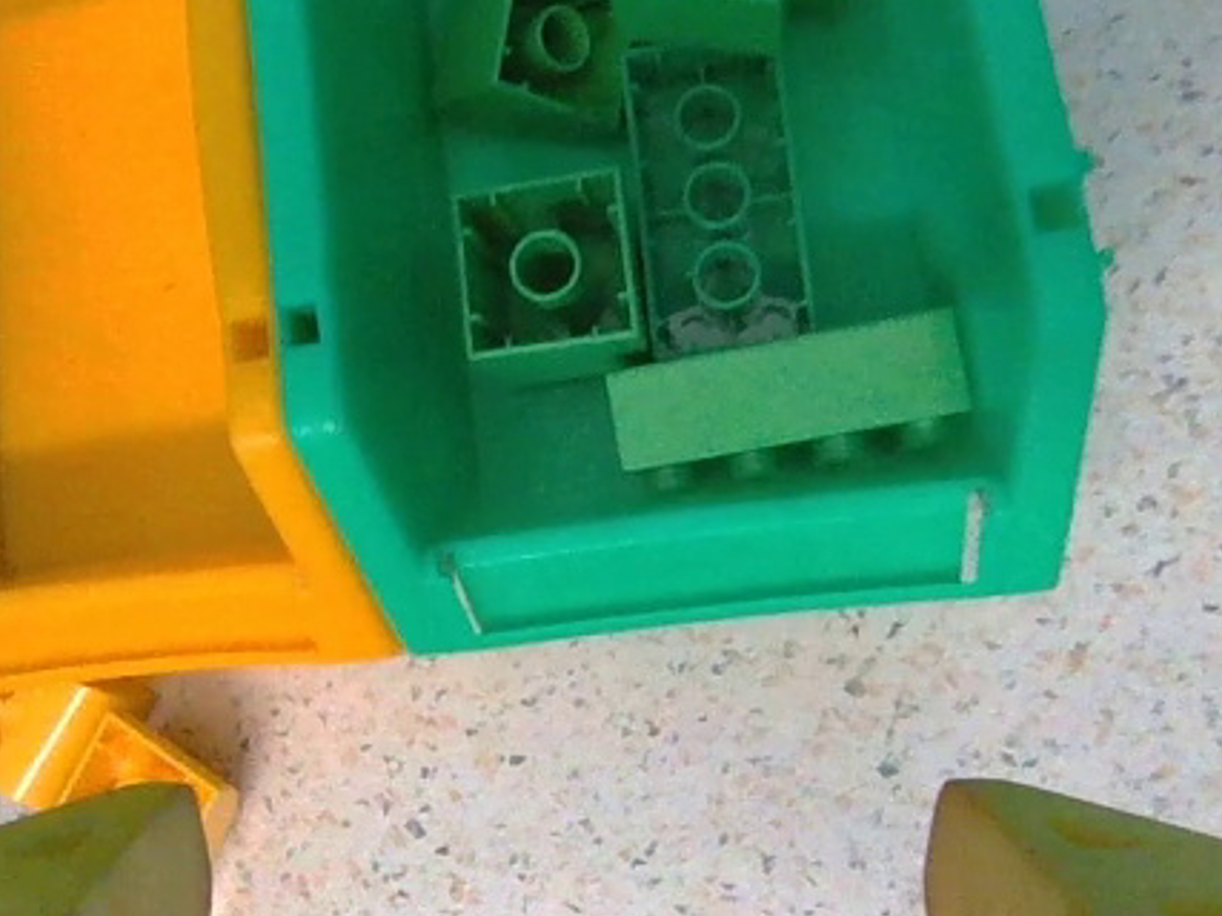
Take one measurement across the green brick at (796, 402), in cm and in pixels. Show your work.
Actual size ≈ 6.3 cm
Edge pixels: (615, 437), (964, 370)
Size in pixels = sqrt((964 - 615)^2 + (437 - 370)^2) = 355 px
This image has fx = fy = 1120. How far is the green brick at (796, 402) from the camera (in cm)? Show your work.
Distance from the camera = focal length * actual size / size in pixels = 1120 * 6.3 / 355 = 19.9 cm
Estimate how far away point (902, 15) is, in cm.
20.4
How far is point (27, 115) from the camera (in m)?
0.28
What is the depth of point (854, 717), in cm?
23.0
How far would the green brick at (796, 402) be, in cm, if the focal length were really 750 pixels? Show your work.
Distance from the camera = focal length * actual size / size in pixels = 750 * 6.3 / 355 = 13.3 cm
